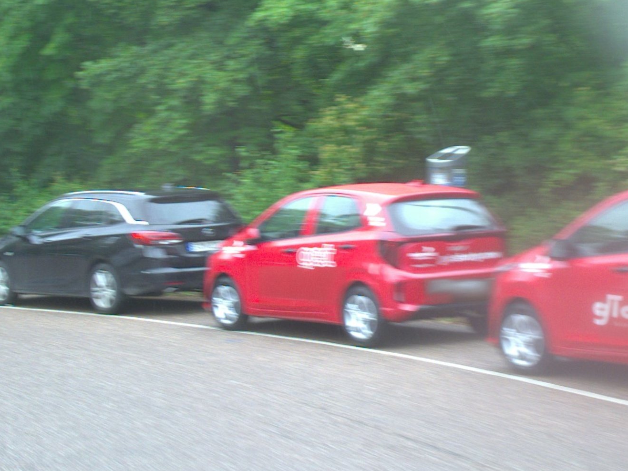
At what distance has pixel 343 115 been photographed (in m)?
23.8

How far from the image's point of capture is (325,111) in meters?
28.4

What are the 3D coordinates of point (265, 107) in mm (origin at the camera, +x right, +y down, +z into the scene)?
(-869, -2268, 29246)

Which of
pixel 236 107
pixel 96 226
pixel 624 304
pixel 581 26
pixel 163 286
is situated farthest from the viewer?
pixel 236 107

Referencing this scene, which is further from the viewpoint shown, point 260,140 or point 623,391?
point 260,140

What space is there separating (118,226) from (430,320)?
5.98 meters

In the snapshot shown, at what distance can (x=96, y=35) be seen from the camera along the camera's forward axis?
34.0 meters

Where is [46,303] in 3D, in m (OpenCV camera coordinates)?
(-3.48, 0.88, 21.27)

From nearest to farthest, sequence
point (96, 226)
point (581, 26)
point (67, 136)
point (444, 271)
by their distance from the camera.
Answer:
1. point (444, 271)
2. point (96, 226)
3. point (581, 26)
4. point (67, 136)

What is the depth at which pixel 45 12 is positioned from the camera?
30.1 metres

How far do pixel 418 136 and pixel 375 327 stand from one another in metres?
8.20

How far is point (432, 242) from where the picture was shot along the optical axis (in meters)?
14.8

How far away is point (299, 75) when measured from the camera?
26.6 metres

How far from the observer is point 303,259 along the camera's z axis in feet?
52.2

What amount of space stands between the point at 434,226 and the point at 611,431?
513cm

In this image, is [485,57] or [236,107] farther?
[236,107]

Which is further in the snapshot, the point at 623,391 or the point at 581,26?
the point at 581,26

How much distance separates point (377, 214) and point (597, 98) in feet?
16.2

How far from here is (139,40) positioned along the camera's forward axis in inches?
1146

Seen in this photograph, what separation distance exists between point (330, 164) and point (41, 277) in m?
5.91

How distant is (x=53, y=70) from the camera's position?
3006cm

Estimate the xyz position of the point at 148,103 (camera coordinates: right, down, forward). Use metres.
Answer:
(-3.10, -2.47, 30.64)

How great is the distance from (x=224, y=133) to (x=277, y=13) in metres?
2.87
